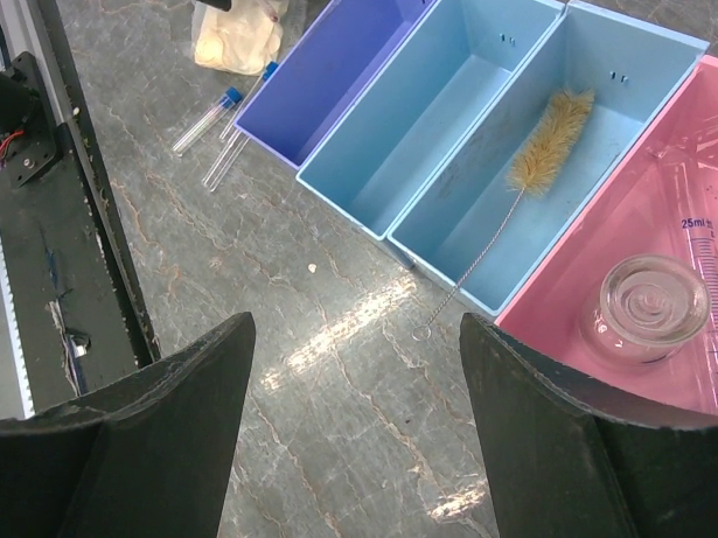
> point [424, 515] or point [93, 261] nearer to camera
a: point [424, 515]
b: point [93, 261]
a
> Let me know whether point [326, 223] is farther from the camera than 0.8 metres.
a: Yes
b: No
b
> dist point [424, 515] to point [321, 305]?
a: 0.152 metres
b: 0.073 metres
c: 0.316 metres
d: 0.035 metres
a
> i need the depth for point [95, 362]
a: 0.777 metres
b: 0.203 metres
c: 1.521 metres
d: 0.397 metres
d
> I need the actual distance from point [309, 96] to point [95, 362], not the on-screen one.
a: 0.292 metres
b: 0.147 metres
a
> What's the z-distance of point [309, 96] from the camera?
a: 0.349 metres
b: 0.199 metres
a
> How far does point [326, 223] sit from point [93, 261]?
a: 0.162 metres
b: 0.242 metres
b
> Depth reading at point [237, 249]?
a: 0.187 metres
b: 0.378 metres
b
